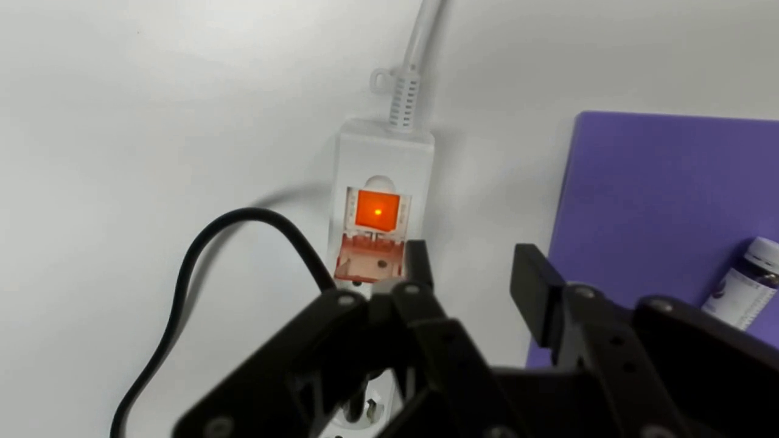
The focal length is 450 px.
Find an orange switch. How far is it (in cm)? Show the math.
Location: (377, 204)
Opposite edges: (357, 208), (397, 214)
Apparent size = sqrt((397 - 357)^2 + (214 - 208)^2) = 40 px
Real size: about 2.2 cm
Depth = focal length * real size / apparent size = 450 * 2.2 / 40 = 24.8 cm
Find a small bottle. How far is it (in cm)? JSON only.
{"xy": [739, 298], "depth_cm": 26.3}
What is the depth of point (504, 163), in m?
0.261
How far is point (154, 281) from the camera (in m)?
0.296
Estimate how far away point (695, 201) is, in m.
0.265
